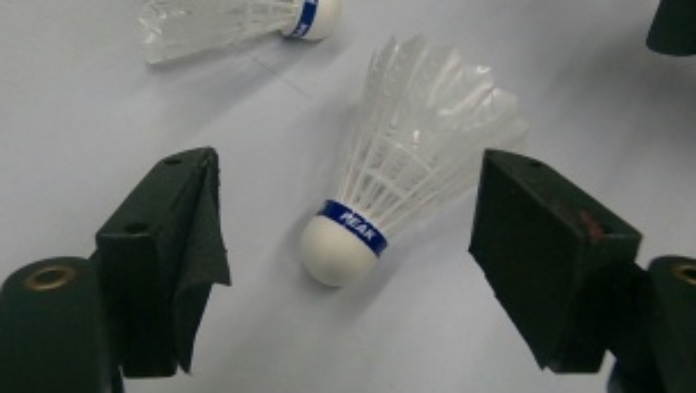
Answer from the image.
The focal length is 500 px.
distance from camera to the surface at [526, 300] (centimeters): 9.6
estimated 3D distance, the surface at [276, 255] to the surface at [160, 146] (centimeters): 8.3
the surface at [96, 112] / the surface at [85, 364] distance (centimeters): 21.6
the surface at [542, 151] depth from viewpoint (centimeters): 36.9
